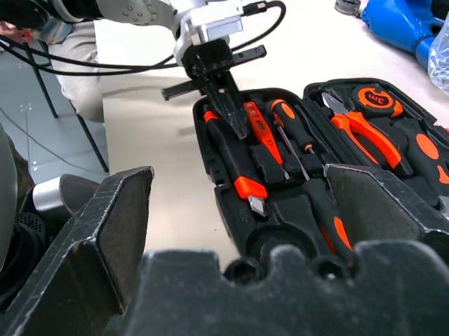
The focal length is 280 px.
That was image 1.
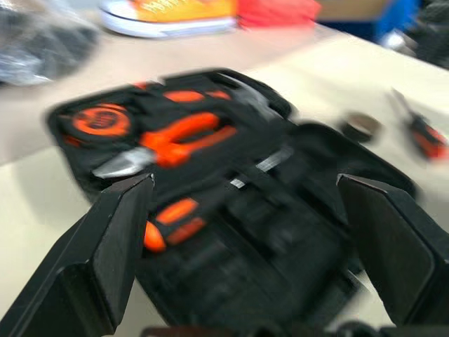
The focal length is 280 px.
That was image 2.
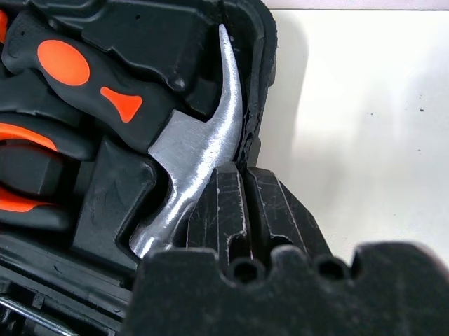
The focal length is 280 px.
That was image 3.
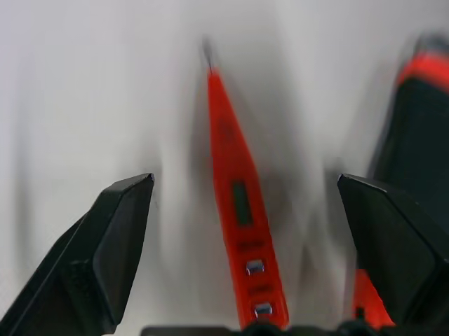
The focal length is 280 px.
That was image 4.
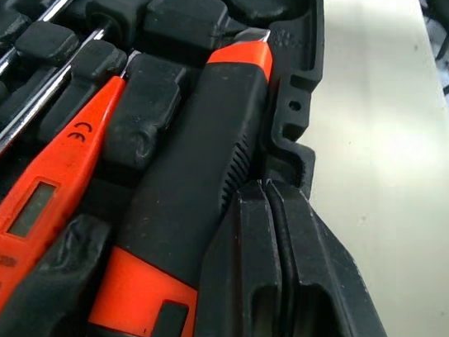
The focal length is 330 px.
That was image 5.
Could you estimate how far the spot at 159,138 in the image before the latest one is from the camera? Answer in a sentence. In camera coordinates, the spot at 159,138 in the image before the latest one has a depth of 0.107 m.
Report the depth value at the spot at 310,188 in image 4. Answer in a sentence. From the look of it, the spot at 310,188 in image 4 is 0.104 m from the camera.
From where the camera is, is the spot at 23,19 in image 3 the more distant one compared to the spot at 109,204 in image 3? yes
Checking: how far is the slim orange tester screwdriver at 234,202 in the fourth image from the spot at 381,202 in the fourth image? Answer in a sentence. The direct distance between the slim orange tester screwdriver at 234,202 in the fourth image and the spot at 381,202 in the fourth image works out to 0.046 m.
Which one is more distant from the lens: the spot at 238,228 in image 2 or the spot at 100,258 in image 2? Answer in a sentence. Comparing the spot at 238,228 in image 2 with the spot at 100,258 in image 2, the object at greater depth is the spot at 238,228 in image 2.
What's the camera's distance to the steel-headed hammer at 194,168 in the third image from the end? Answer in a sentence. The depth of the steel-headed hammer at 194,168 in the third image from the end is 0.116 m.
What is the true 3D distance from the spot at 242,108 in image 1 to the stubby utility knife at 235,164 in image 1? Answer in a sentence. The distance of the spot at 242,108 in image 1 from the stubby utility knife at 235,164 in image 1 is about 0.064 m.
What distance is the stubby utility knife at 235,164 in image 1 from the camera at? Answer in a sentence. The camera sees the stubby utility knife at 235,164 in image 1 at a depth of 0.271 m.
